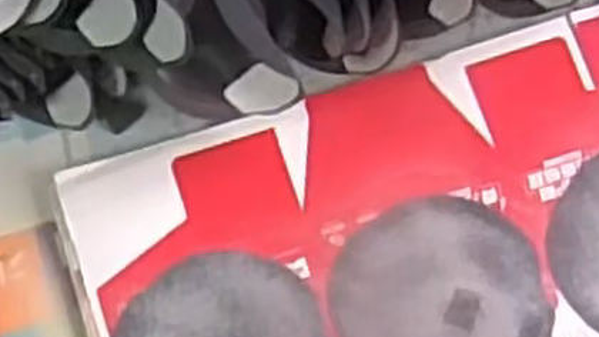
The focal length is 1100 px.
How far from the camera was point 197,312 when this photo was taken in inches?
29.84

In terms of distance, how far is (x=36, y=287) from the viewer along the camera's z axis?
0.788 m

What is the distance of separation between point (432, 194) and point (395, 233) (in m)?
0.040

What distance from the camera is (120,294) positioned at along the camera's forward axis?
76.5 cm

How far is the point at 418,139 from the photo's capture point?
0.803 metres

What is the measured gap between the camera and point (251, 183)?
0.797 m

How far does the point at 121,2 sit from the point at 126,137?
0.136 meters

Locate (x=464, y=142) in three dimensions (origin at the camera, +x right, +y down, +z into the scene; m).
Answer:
(0.121, -0.019, 0.802)

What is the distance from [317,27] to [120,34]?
0.461 ft

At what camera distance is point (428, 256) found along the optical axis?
2.514ft

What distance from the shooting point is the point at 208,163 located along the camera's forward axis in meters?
0.798

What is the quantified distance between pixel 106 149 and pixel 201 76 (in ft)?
0.364

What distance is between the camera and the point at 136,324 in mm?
756

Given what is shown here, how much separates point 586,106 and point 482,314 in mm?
180

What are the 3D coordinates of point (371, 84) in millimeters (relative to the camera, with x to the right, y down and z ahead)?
(54, -62, 821)

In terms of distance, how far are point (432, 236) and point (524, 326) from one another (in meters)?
0.090

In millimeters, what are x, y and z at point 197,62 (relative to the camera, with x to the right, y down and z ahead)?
(-69, -72, 755)

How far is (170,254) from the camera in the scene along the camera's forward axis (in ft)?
2.546
